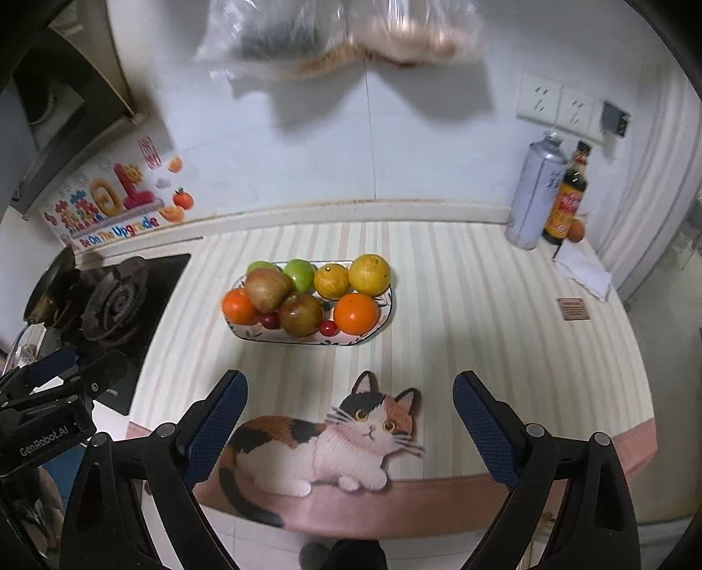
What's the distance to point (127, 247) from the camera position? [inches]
25in
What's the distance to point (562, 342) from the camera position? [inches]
14in
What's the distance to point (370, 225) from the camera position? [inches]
22in
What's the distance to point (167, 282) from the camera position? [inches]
21in
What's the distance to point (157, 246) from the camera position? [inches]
25in
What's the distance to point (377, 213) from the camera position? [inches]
21in
